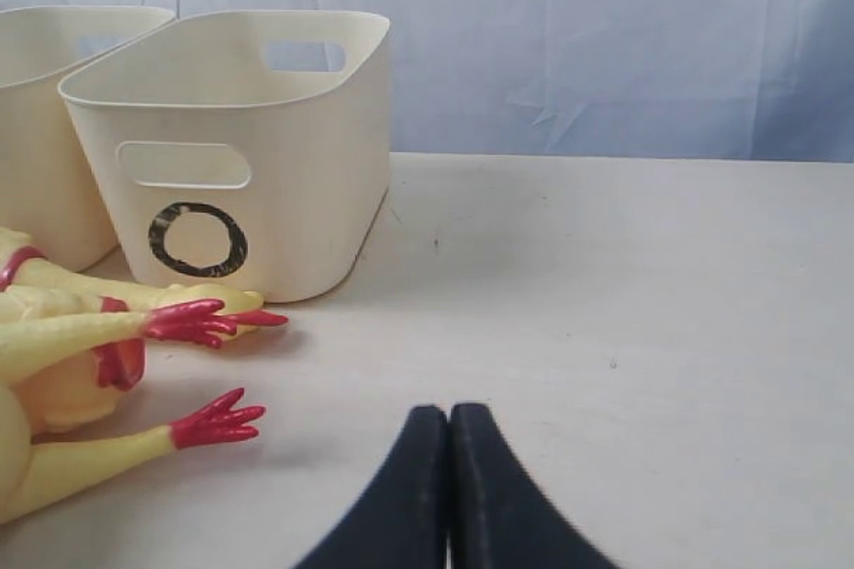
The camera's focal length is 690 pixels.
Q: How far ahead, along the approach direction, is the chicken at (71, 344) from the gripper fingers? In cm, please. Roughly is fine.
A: About 19 centimetres
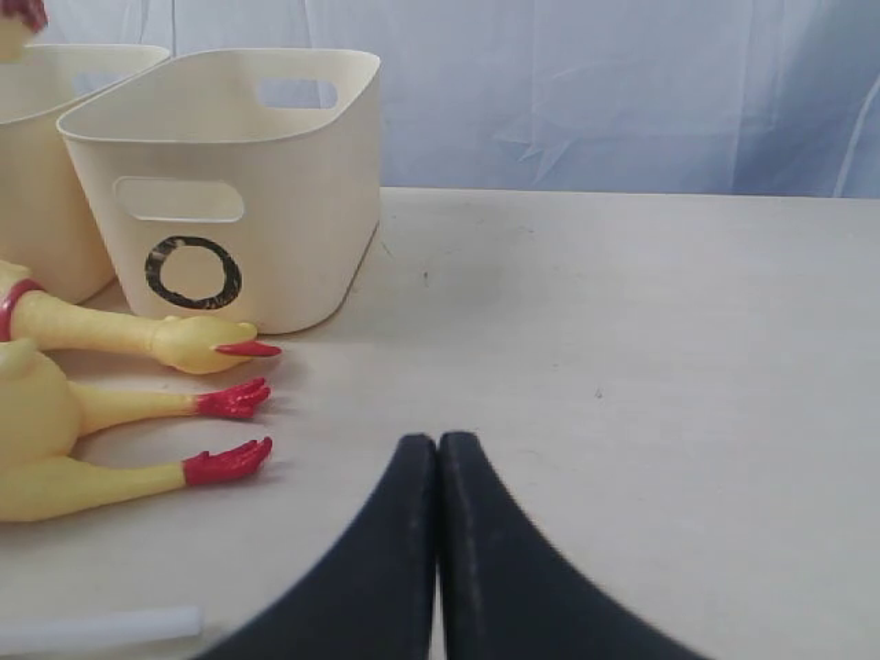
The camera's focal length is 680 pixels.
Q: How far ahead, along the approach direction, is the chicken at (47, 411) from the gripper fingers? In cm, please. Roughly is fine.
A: About 21 centimetres
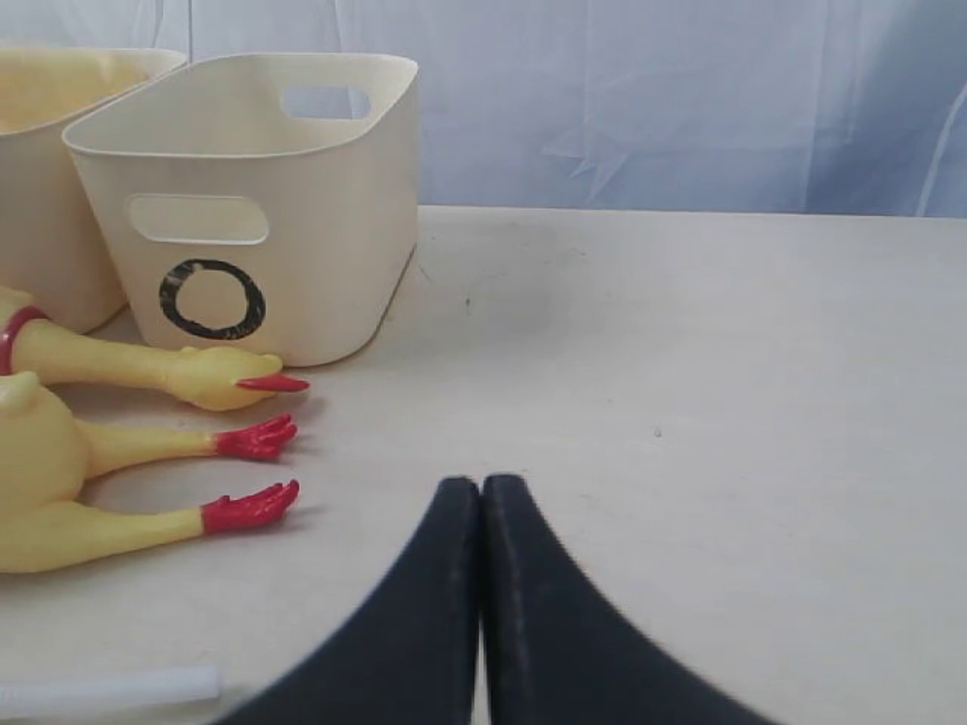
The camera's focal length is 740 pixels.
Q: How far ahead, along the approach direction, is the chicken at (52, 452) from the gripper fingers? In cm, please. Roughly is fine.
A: About 21 centimetres
